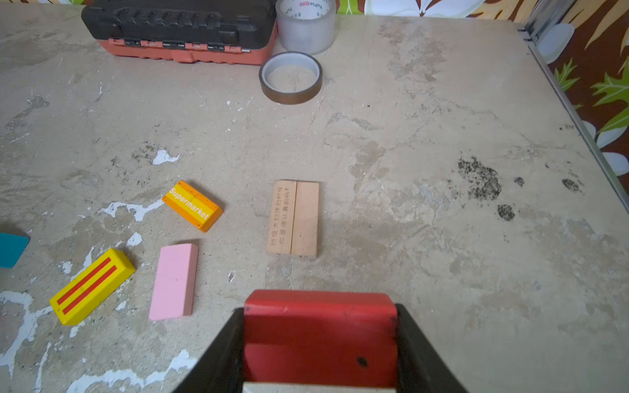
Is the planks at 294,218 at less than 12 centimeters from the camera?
no
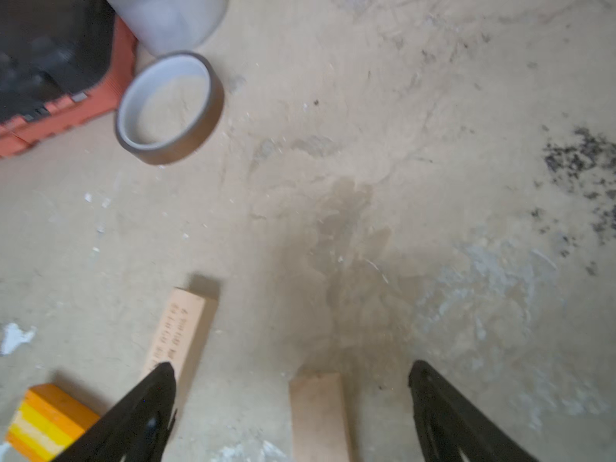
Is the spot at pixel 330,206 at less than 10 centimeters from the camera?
no
